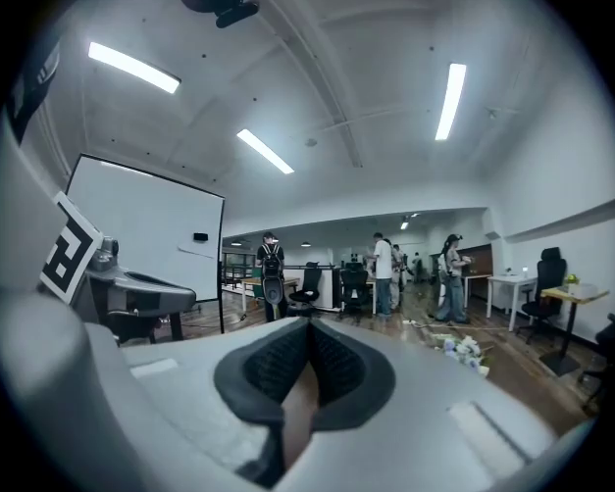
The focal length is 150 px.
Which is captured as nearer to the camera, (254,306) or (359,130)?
(359,130)

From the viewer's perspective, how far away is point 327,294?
10.621ft

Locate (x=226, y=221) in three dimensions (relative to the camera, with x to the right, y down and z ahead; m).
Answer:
(-3.281, -0.971, 5.498)

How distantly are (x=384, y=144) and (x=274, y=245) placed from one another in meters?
2.956

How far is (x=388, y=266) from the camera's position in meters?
2.660

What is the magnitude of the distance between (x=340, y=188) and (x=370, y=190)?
2.280 feet

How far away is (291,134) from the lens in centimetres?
247.5

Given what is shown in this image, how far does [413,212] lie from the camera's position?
2.579 meters

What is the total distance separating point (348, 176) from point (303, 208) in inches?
54.08

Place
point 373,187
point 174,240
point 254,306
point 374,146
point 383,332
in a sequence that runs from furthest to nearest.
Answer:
point 254,306, point 373,187, point 374,146, point 383,332, point 174,240

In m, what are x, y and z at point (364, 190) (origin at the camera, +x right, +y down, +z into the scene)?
(1.273, -1.248, 3.073)

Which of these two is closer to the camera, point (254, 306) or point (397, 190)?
point (397, 190)

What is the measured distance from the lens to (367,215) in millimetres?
3007

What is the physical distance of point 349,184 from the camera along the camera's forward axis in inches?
127.65

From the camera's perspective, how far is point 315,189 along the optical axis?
3655 mm

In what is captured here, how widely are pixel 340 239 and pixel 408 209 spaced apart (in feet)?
9.925

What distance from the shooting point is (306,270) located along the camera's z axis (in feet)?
11.252

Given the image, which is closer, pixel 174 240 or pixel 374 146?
pixel 174 240

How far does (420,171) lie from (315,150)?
2322mm

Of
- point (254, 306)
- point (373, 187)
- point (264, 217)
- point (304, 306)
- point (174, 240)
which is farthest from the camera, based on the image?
point (264, 217)

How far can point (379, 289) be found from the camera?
2.716 metres

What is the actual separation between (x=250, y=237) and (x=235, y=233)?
2.346ft

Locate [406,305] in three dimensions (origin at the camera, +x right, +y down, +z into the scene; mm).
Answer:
(2521, 1515, 3182)
